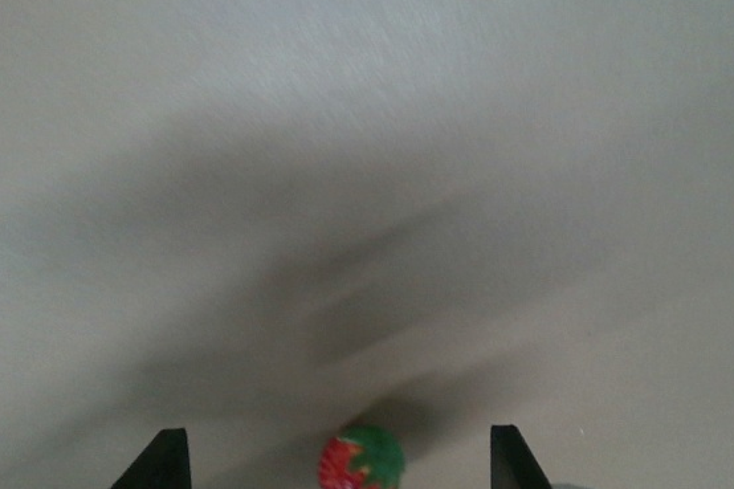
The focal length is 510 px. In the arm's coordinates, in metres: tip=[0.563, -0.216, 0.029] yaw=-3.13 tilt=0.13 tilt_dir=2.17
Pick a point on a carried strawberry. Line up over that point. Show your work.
Carried strawberry: at (363, 463)
Where the gripper would land: (338, 381)
Error right in the image ~ 0.009 m
Error up in the image ~ -0.025 m
Image right, in the arm's axes = (cos(yaw), sin(yaw)) = (cos(-3.13), sin(-3.13)) = (-1.000, -0.012)
Image up, in the arm's axes = (-sin(yaw), cos(yaw)) = (0.012, -1.000)
Move = error right * image right + error up * image up = 0.009 * (-1.000, -0.012) + (-0.025) * (0.012, -1.000) = (-0.009, 0.025) m
New position = tip + move = (0.563, -0.216) + (-0.009, 0.025) = (0.554, -0.191) m
Distance to move = sqrt((-0.009)**2 + 0.025**2) = 0.027 m
Lined up to begin with (within 0.02 m)? 0.027 >= 0.02, so no
